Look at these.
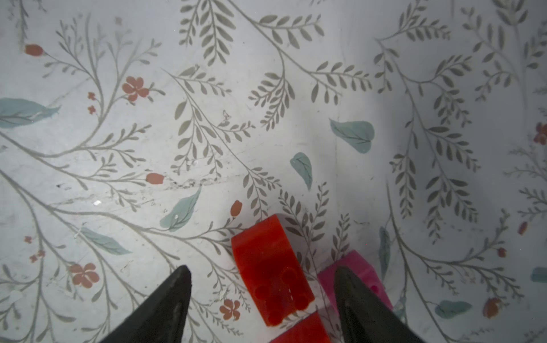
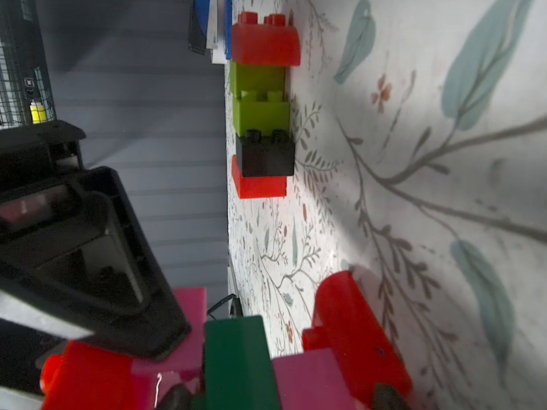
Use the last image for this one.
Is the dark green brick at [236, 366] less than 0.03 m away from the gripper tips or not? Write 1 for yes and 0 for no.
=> 1
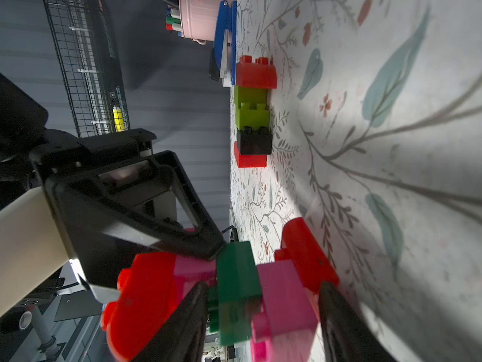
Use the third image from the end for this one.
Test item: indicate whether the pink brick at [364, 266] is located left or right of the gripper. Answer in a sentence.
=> For alignment with the pink brick at [364, 266], the direction of travel is right.
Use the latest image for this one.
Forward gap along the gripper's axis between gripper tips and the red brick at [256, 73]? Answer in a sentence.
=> In the gripper's forward direction, the gap from the tips to the red brick at [256, 73] measures 0.131 m.
